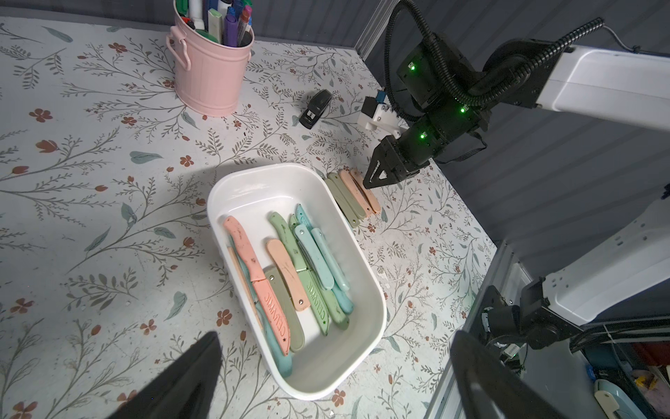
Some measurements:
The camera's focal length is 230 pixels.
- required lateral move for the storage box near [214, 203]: left
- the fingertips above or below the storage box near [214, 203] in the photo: below
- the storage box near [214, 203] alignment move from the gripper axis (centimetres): 13.2 to the left, then 2.2 down
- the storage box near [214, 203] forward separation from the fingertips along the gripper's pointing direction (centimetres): 16.9
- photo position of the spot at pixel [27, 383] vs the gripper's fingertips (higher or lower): lower
